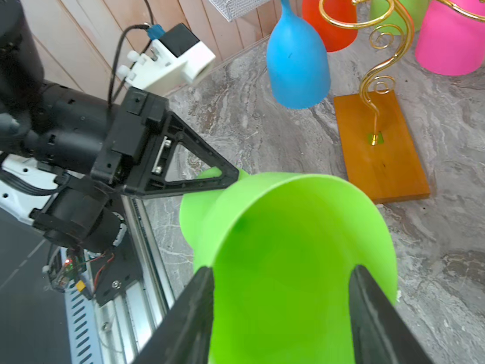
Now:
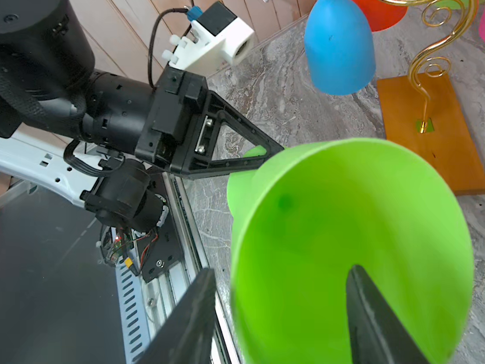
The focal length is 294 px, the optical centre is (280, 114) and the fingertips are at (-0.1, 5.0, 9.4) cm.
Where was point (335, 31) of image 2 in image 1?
[294, 51]
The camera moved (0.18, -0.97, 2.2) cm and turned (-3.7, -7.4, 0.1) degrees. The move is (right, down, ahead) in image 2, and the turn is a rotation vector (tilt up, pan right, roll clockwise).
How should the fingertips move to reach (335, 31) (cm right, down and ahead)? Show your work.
Match in image 1: (294, 51)
Lens distortion: small
With the camera's turn undone = (294, 51) rotated by (3.7, 7.4, -0.1) degrees = (333, 30)
Shift in x = 333 - 335 = -2 px, too small to triangulate
Depth ≈ 30.0 cm
Right of the camera ≈ 5.7 cm
Down from the camera ≈ -8.0 cm
From the fingertips = (right, down, depth) - fingertips = (5.7, -8.0, 30.0) - (-0.1, 5.0, 9.4) = (5.8, -13.0, 20.6) cm
Between the fingers? no
